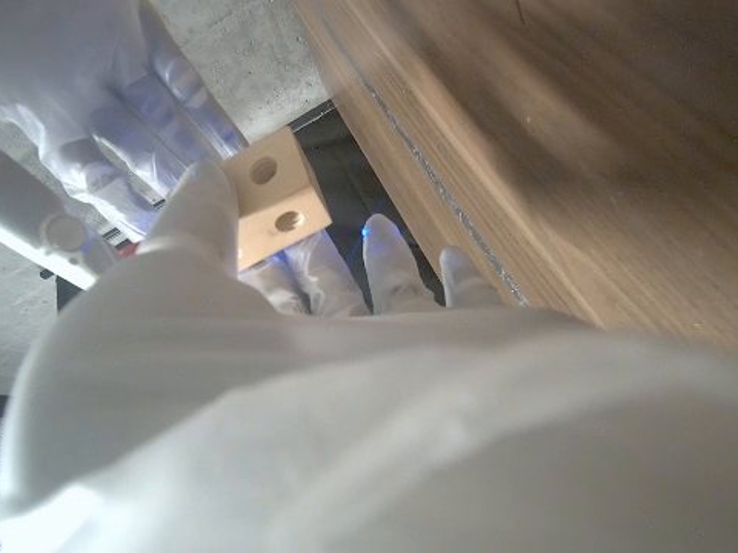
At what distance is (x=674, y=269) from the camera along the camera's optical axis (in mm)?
141

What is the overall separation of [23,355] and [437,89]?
1497 millimetres

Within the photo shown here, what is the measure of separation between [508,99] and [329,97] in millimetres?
685

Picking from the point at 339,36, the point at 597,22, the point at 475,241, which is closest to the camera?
the point at 597,22

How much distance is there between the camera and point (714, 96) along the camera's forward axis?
0.336ft

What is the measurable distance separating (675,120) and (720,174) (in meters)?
0.019

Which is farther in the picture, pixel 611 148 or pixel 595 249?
pixel 595 249

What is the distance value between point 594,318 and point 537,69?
0.129 meters

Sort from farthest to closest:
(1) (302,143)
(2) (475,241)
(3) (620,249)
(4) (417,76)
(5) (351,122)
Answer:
(1) (302,143) → (5) (351,122) → (2) (475,241) → (4) (417,76) → (3) (620,249)

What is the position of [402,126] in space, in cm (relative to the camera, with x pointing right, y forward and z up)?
(3.4, 37.9, 14.9)

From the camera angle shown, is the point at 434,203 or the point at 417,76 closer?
the point at 417,76

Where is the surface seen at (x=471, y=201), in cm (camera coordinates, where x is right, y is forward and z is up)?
(8.4, 29.7, 5.7)

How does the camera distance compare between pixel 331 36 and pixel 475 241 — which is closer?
pixel 475 241

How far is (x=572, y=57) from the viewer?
0.137 meters

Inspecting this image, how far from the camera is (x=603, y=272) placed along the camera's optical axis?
181 mm

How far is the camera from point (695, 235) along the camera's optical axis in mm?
127

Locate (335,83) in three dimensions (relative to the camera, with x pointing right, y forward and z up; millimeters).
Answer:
(-63, 626, 322)

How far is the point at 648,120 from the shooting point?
123mm

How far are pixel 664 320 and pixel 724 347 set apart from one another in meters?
0.022

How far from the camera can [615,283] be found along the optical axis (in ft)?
0.579

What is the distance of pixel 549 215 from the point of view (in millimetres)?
200

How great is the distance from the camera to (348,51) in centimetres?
43.9

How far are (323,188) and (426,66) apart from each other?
0.486m
